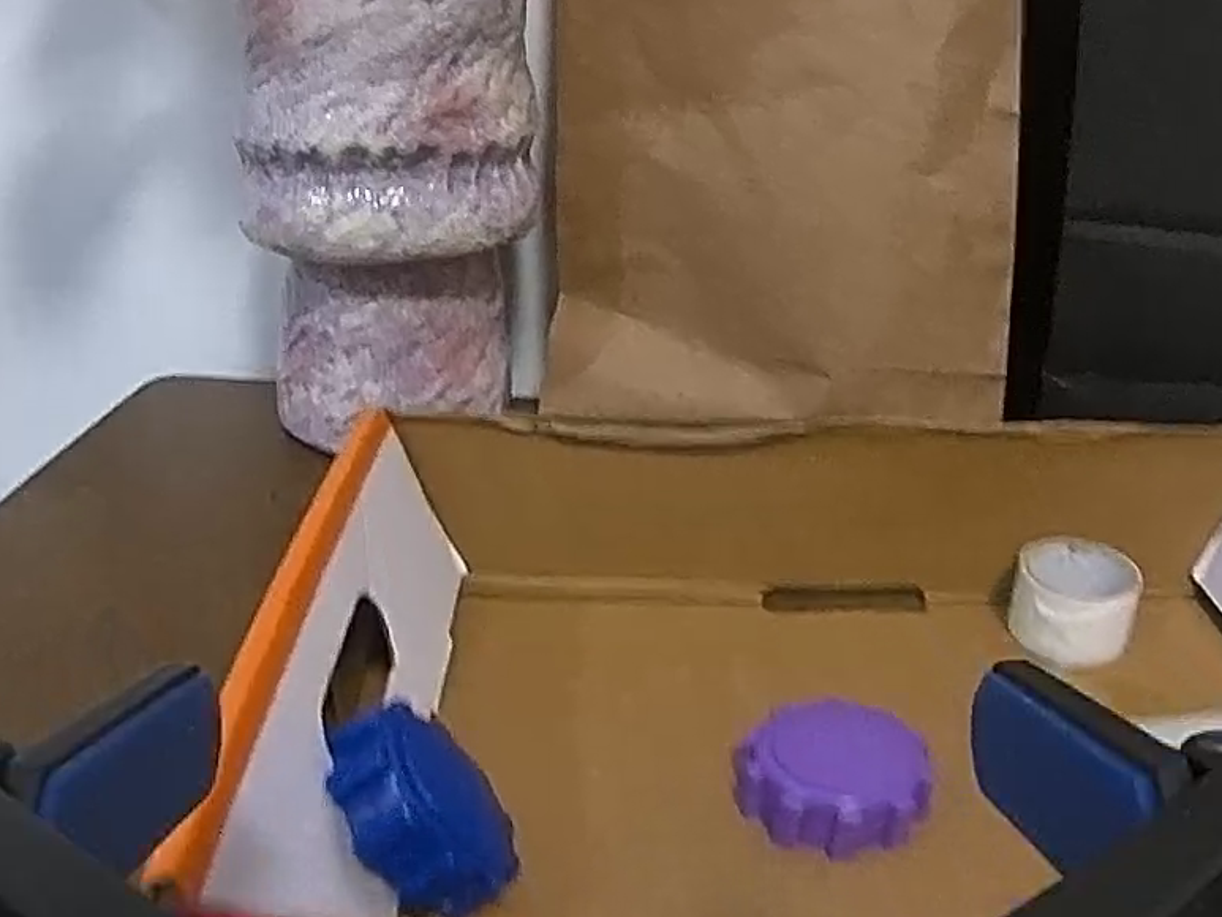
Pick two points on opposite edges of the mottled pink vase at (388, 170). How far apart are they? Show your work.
Physical size: about 12.5 cm
Edge pixels: (243, 176), (535, 165)
Size in the image = sqrt((535 - 243)^2 + (176 - 165)^2) = 292 px
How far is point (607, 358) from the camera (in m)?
0.534
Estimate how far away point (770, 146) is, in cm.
49.1
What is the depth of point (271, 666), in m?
0.248
